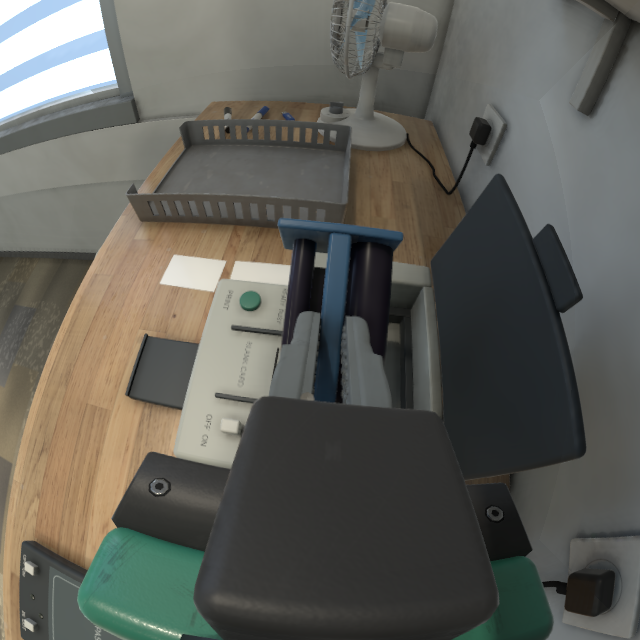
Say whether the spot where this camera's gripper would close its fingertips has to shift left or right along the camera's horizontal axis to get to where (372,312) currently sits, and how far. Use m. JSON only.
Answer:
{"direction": "right", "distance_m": 0.023}

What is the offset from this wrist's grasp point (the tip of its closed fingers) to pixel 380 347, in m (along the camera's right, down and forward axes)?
(0.027, 0.011, 0.007)

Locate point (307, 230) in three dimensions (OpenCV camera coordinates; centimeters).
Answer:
(-0.7, -4.9, 17.2)

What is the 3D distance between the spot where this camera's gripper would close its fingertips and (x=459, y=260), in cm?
12.7

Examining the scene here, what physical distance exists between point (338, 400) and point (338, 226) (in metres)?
0.10

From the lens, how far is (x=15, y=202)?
1148mm

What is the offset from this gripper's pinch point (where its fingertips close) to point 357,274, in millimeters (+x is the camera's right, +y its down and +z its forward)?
(15, -30, 11)

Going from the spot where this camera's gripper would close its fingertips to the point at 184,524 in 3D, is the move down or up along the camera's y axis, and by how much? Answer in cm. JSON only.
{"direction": "down", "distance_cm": 3.1}

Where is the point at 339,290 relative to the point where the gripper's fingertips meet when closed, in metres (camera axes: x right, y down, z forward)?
(0.004, -0.020, -0.001)

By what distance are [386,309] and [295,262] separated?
0.06 meters

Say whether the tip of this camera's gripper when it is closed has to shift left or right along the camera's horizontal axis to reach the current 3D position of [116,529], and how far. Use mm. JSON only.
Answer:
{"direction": "left", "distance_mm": 42}

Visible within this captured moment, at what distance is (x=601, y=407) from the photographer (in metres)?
0.20

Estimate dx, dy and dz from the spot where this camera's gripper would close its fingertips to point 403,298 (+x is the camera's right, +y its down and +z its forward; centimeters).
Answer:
(7.2, -2.5, 12.8)

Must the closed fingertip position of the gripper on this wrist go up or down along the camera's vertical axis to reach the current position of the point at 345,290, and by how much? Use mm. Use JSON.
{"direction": "up", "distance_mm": 20}

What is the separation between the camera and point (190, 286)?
412 mm

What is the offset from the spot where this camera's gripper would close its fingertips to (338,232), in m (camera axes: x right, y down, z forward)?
(0.004, -0.052, 0.003)

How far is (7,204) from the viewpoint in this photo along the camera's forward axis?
115.3cm

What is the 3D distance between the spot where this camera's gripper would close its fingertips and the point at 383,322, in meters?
0.03

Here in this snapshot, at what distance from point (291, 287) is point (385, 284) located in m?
0.05

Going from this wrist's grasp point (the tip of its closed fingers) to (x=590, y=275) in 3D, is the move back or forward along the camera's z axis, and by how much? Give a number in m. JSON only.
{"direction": "forward", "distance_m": 0.060}
